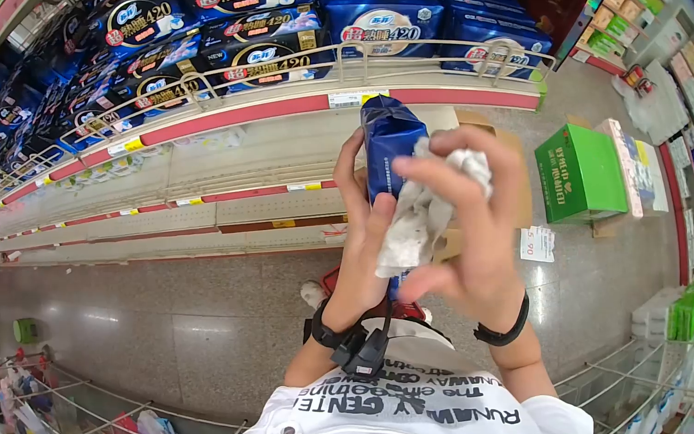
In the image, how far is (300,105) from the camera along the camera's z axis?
344 mm

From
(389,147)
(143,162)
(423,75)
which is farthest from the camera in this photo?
(143,162)

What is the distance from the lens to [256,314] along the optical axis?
1359 millimetres

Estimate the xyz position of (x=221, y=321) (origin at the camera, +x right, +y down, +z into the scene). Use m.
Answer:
(-0.656, 0.551, 1.322)

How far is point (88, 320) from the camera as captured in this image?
1.19m

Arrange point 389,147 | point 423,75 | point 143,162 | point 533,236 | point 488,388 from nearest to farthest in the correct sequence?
point 389,147
point 488,388
point 423,75
point 143,162
point 533,236

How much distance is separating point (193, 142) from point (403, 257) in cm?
68.9

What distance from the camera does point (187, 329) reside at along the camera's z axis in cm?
126.1

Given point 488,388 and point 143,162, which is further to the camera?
point 143,162

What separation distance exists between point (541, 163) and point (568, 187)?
260 millimetres

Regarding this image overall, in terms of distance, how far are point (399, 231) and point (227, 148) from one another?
62.5 cm

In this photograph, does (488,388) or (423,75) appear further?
(423,75)

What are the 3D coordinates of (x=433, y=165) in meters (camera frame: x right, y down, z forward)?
(0.043, -0.026, 0.135)

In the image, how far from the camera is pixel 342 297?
0.23 m

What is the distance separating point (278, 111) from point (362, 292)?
0.25m

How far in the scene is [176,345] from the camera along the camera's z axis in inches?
48.85

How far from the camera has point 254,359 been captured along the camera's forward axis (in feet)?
4.30

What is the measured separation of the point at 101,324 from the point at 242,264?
3.674ft

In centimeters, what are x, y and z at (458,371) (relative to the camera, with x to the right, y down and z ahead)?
(13.6, 17.9, 27.8)

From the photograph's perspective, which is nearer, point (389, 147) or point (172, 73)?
point (389, 147)

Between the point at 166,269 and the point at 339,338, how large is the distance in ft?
4.78

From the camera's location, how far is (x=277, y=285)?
137.9 cm

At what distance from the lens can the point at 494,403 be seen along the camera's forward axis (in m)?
0.21
